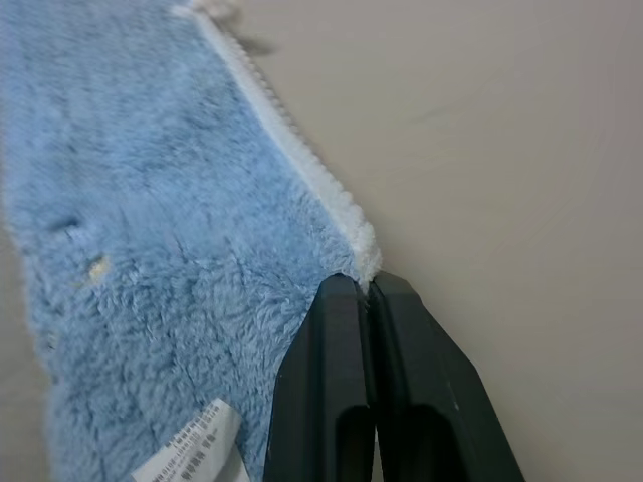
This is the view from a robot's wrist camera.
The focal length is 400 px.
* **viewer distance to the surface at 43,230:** 0.105m.
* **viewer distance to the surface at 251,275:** 0.101m.
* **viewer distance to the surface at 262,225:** 0.108m.
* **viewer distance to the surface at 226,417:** 0.084m.
